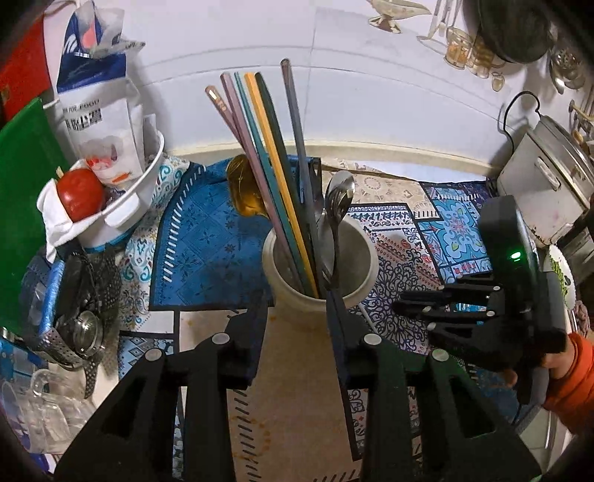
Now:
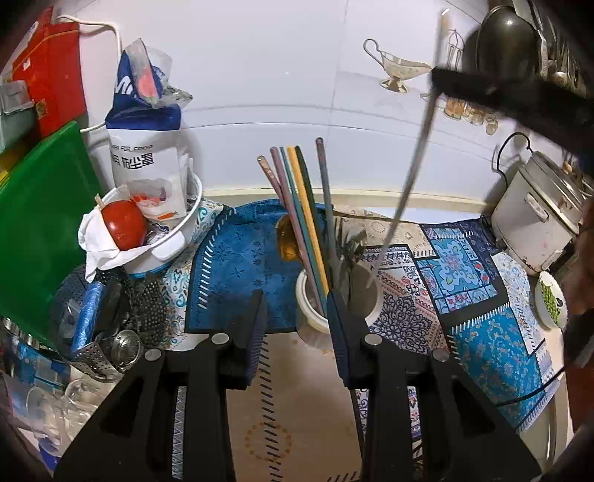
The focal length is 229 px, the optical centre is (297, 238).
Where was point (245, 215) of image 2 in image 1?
[217, 173]
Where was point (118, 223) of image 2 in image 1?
[72, 193]
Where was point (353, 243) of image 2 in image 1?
[337, 193]
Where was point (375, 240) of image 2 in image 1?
[370, 198]
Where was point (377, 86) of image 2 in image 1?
[365, 24]
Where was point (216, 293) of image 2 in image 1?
[183, 262]
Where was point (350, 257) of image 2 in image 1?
[334, 211]
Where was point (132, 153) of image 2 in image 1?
[79, 112]
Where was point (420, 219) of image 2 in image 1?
[420, 176]
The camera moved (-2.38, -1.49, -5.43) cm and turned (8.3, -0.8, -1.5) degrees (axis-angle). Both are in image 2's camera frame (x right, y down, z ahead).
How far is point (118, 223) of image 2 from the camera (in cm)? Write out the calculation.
Same point in image 1: (72, 193)
Lens distortion: too large to triangulate
Estimated depth ≈ 21.5 cm
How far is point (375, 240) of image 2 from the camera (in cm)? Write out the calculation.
Same point in image 1: (370, 198)
Lens distortion: small
Corrected for the turn = (370, 198) rotated by (-8.3, 0.8, 1.5) degrees = (373, 233)
Disparity in y = 233 - 240 = -7 px, too small to triangulate
Estimated depth ≈ 41.0 cm
